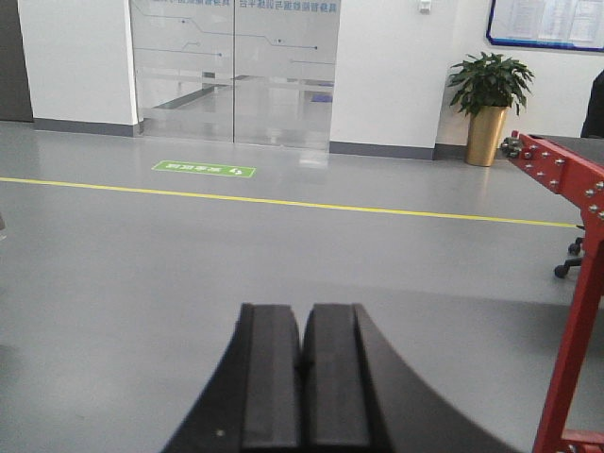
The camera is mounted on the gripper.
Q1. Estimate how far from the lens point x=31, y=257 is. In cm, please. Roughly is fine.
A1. roughly 206 cm

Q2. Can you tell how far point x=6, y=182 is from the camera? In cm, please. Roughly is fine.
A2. roughly 295 cm

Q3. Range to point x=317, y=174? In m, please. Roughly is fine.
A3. roughly 3.52 m

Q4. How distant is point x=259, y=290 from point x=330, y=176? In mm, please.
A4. roughly 1745 mm

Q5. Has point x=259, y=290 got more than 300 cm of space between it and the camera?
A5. no

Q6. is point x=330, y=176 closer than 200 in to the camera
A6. yes

